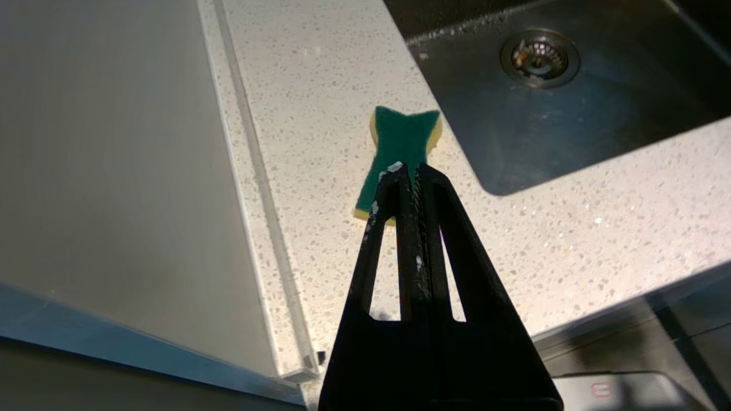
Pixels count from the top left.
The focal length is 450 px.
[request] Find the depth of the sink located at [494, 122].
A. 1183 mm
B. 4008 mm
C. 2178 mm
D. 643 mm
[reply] D
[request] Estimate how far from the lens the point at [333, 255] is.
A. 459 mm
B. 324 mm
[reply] B
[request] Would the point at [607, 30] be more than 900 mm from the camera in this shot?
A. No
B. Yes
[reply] A
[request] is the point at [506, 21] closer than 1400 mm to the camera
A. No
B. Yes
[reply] B
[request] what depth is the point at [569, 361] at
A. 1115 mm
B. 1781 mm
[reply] A
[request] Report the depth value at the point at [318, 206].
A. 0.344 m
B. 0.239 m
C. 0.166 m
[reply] A
